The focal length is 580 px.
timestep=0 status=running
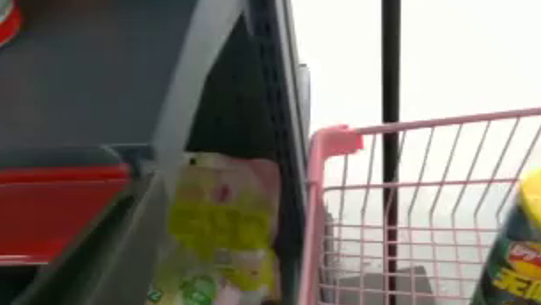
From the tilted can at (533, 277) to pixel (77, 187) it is 11.9 inches.
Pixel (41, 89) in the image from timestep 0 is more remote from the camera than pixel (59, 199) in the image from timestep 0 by 1.4 inches.
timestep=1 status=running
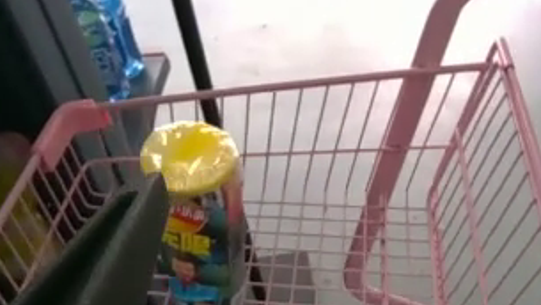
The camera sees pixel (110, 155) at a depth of 28.0 inches.
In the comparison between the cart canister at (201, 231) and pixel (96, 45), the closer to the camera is the cart canister at (201, 231).
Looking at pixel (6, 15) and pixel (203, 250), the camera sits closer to pixel (203, 250).
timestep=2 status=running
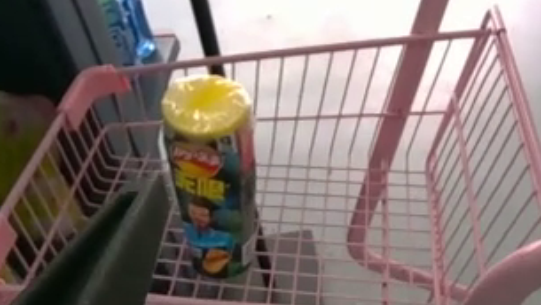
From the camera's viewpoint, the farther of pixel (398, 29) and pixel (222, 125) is pixel (398, 29).
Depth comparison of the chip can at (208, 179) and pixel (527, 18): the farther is pixel (527, 18).
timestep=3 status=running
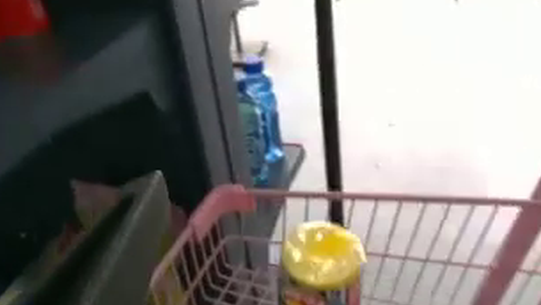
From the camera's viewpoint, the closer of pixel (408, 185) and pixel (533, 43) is pixel (408, 185).
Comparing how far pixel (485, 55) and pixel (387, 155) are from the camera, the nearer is pixel (387, 155).
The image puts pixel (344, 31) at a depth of 122.8 inches.
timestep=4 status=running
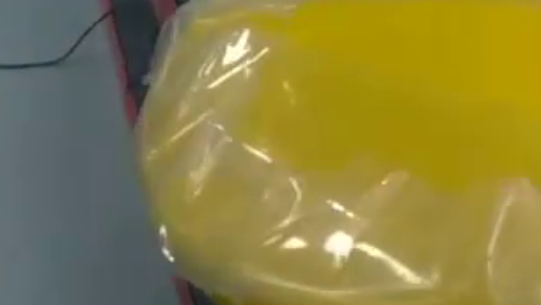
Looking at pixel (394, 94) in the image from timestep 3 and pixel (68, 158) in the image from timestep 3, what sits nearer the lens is pixel (68, 158) in the image from timestep 3.
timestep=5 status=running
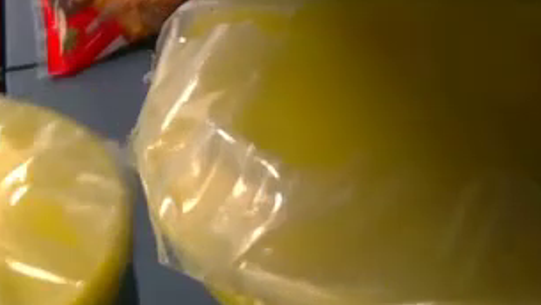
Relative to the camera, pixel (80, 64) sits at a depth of 20.2 inches.
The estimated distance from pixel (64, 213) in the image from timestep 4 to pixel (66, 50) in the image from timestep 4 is 18.9 inches.
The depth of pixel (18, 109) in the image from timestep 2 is 27.2 inches.
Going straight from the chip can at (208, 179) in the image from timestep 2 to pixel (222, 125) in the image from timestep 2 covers 2.5 inches.
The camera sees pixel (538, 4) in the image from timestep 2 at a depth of 82.9 inches.
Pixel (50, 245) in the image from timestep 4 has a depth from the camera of 47.0 inches.
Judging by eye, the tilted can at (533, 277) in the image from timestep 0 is 14.9 inches from the camera.
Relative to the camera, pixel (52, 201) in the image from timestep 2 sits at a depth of 28.2 inches.
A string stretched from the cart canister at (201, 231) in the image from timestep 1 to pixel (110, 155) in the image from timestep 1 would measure 11.6 inches.
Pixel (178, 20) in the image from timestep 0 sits 12.3 inches from the camera.
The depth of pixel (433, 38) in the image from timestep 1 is 22.9 inches.
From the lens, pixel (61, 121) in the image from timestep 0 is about 9.9 inches away.
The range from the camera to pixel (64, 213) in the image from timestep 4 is 49.0 inches.
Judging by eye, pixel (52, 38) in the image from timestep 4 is 61.4 inches from the camera.
